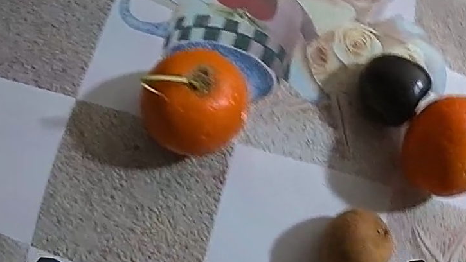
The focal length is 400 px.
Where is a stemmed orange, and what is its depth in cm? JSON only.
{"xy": [194, 101], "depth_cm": 12.1}
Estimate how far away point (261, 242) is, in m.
0.143
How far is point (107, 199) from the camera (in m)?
0.143
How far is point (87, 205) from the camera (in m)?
0.142
